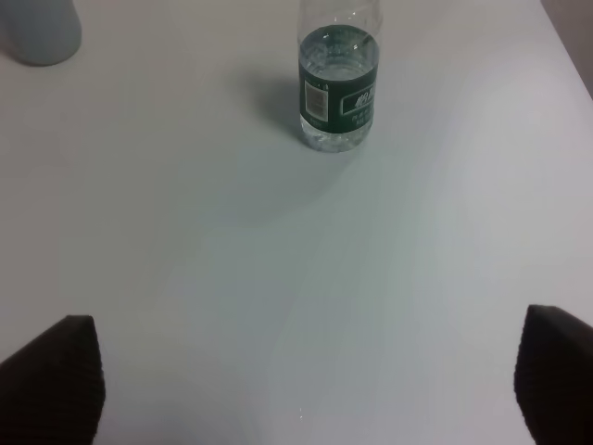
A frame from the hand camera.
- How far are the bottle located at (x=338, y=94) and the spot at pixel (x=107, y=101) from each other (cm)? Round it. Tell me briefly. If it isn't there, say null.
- Roughly 19 cm.
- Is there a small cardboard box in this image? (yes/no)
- no
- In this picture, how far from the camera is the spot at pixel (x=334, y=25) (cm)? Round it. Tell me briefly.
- 34 cm.
